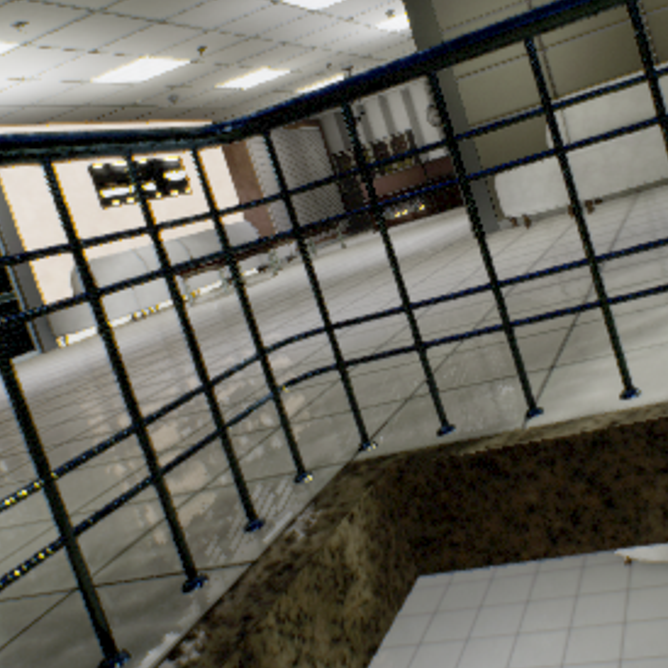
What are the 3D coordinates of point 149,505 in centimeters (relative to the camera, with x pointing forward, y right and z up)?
(247, -51, -49)

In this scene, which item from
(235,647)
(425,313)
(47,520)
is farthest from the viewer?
(425,313)

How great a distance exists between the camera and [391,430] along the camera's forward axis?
235 centimetres

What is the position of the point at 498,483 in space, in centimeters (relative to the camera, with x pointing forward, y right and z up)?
(192, 42, -36)

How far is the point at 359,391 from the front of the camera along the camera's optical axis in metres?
2.98

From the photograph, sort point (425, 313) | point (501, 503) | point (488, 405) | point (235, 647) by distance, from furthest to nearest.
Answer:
point (425, 313) > point (488, 405) > point (501, 503) > point (235, 647)

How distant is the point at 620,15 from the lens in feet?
22.3

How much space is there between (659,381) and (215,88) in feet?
41.1

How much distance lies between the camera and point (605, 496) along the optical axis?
71.3 inches

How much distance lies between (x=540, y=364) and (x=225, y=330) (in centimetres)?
464

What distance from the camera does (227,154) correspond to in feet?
55.4

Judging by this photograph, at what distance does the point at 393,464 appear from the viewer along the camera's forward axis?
2049 mm

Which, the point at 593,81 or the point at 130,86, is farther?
the point at 130,86

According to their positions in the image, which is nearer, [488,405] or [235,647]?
[235,647]

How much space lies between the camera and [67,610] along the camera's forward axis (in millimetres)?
1890

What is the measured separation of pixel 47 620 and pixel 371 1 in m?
9.94

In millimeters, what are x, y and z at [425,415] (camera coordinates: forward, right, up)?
(2370, 292, -237)

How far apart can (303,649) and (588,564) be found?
23.4 feet

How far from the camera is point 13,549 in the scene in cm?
252

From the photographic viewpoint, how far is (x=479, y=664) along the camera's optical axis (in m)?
7.12

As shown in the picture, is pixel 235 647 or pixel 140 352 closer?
pixel 235 647

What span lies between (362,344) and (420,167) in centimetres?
1355

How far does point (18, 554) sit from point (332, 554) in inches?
44.6
